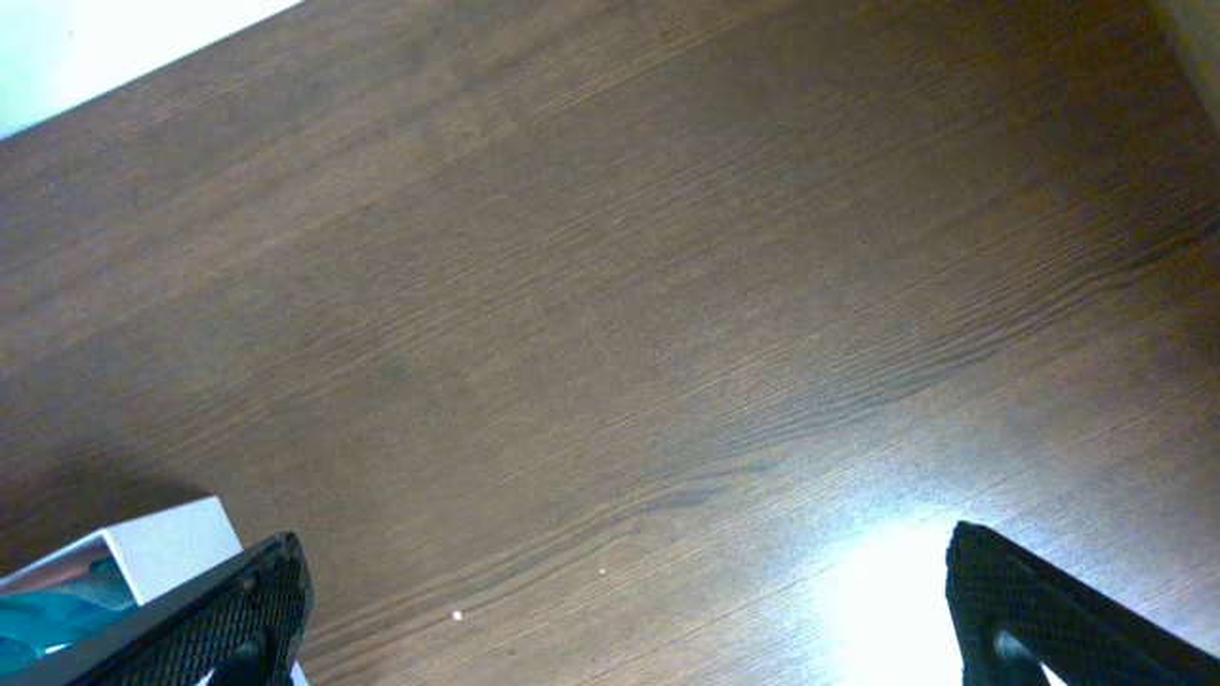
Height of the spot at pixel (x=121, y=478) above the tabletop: 0.0in
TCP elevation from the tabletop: 12.2in
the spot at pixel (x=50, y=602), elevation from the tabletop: 3.3in
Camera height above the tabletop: 16.0in
